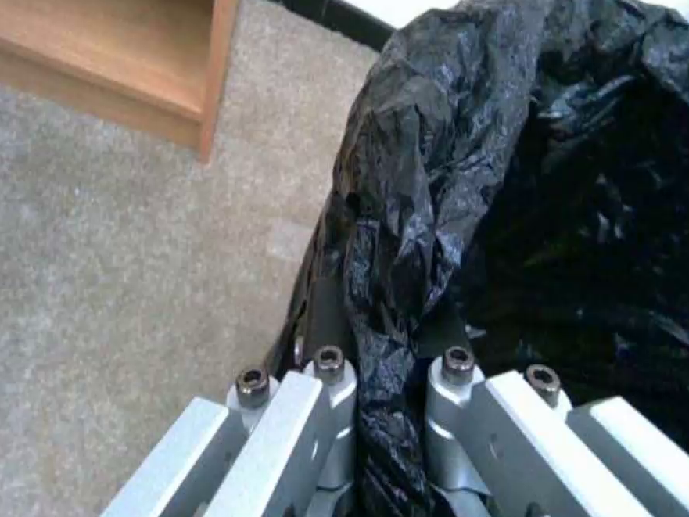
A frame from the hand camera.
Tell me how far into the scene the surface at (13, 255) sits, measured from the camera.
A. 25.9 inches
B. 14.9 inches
B
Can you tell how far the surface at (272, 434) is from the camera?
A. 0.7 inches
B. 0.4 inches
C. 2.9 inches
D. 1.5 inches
C
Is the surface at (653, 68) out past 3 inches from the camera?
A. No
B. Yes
B
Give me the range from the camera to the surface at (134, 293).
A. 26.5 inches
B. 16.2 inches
B
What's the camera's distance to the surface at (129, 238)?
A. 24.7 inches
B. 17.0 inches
B
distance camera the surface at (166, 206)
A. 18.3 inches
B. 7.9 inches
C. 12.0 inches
A
